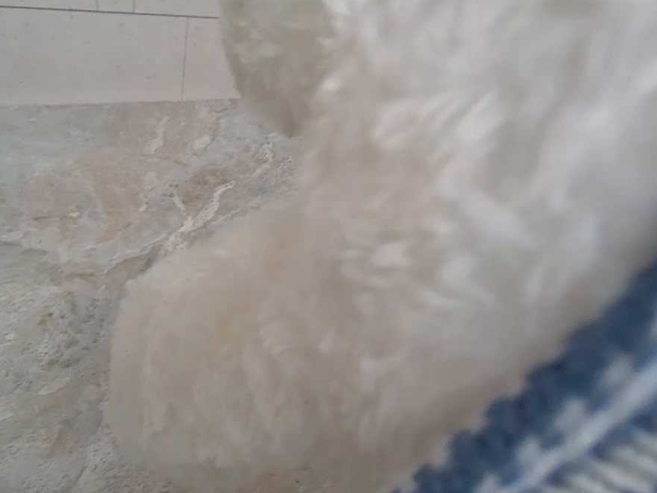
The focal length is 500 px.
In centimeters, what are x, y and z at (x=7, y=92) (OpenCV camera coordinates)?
(-32.0, -14.1, 47.3)

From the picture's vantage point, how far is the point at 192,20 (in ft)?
1.823

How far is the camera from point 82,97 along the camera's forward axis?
512mm

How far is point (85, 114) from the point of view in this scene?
1.577ft

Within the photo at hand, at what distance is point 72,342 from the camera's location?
0.913ft

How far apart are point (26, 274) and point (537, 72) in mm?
337

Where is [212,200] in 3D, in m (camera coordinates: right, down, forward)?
(-0.105, -0.035, 0.433)

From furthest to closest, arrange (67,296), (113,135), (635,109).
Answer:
1. (113,135)
2. (67,296)
3. (635,109)

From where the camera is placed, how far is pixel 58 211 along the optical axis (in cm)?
36.2

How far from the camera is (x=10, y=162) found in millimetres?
390

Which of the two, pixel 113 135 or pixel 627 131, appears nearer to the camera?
pixel 627 131

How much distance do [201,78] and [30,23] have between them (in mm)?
187

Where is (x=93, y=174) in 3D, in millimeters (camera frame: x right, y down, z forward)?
(-203, -56, 412)

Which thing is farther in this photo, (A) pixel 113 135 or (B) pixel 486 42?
(A) pixel 113 135

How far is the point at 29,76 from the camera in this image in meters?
0.479

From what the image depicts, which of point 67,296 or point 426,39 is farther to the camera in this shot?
point 67,296

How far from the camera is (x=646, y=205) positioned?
5.2 cm

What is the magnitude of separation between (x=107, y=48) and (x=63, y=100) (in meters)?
0.068

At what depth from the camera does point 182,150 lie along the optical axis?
481mm

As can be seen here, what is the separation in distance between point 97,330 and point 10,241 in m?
0.100

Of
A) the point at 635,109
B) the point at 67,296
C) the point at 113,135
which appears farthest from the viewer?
the point at 113,135

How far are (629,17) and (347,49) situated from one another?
1.21 inches

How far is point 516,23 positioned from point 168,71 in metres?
0.570
